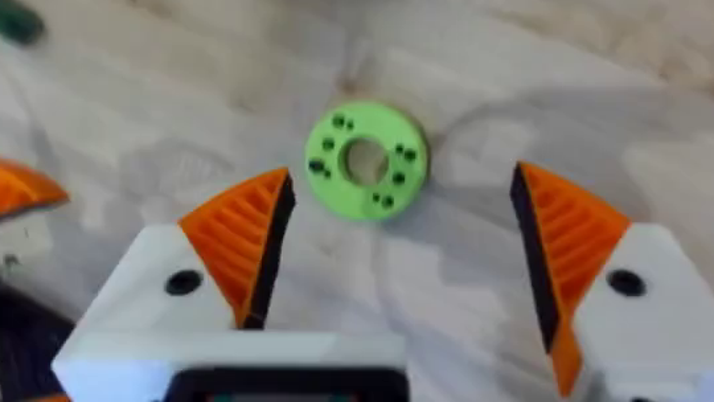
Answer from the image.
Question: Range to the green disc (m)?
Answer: 0.344 m

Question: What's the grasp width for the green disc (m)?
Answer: 0.088 m

